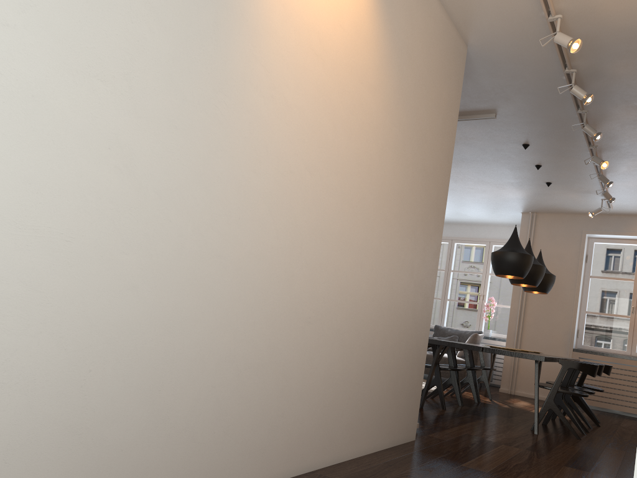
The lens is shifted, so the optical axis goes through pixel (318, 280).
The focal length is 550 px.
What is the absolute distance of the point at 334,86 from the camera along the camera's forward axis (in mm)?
2498

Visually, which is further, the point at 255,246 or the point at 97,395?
the point at 255,246

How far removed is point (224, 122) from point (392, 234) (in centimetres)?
147

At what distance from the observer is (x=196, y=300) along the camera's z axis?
1886mm

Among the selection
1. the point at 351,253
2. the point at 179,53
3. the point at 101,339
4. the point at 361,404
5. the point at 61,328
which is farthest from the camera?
the point at 361,404

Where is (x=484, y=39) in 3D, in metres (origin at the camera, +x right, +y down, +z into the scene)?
(1.14, -1.66, 3.79)

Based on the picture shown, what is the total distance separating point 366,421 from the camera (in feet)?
10.1

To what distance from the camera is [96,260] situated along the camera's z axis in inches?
60.7

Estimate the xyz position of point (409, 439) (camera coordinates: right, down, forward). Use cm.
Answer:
(61, 106, 366)

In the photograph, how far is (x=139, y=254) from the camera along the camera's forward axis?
1.67m

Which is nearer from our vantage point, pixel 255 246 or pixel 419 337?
pixel 255 246

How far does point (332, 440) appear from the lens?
2.78 metres

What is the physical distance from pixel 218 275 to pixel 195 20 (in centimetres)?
84

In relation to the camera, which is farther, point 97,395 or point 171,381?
point 171,381

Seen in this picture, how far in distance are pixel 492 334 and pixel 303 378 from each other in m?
7.63

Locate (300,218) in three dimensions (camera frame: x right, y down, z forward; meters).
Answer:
(-0.08, -0.27, 2.36)

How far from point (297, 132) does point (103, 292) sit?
110 cm

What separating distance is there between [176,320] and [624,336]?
58.3 meters

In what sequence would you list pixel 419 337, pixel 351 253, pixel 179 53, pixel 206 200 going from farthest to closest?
pixel 419 337
pixel 351 253
pixel 206 200
pixel 179 53

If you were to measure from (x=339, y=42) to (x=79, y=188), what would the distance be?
152 cm

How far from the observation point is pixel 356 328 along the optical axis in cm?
289

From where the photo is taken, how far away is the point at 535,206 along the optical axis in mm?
8060

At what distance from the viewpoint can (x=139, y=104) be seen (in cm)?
162
